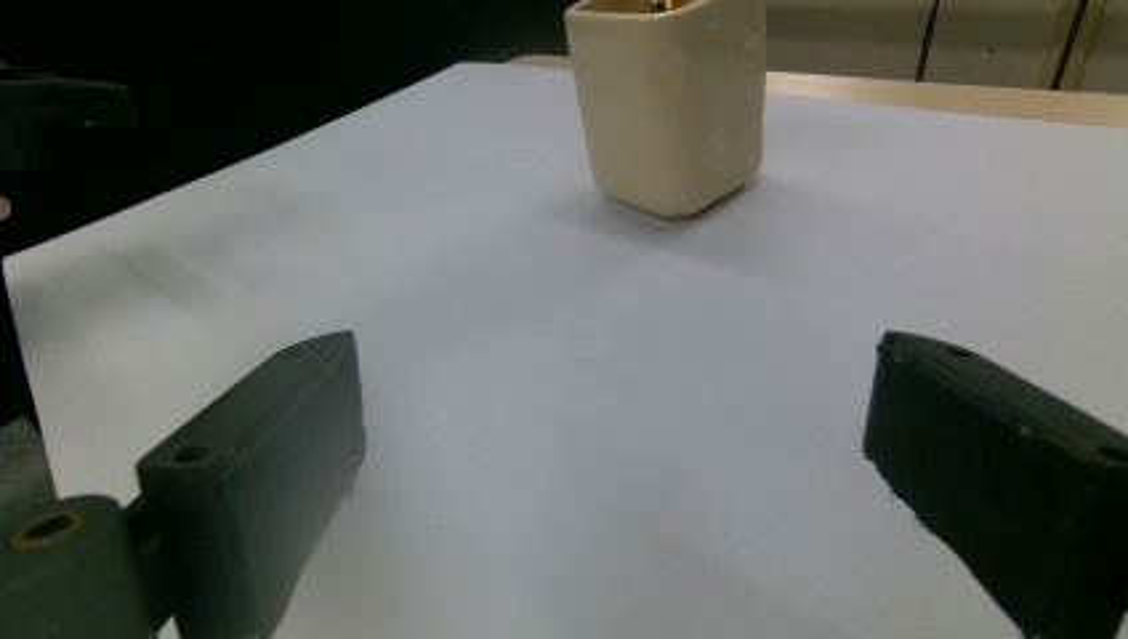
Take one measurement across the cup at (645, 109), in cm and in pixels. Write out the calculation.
Real size: about 9.8 cm
Opposite edges: (581, 109), (762, 109)
Size in pixels = 762 - 581 = 181 px
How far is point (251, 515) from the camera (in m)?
0.062
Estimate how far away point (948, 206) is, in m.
0.289
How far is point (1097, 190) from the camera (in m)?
0.275
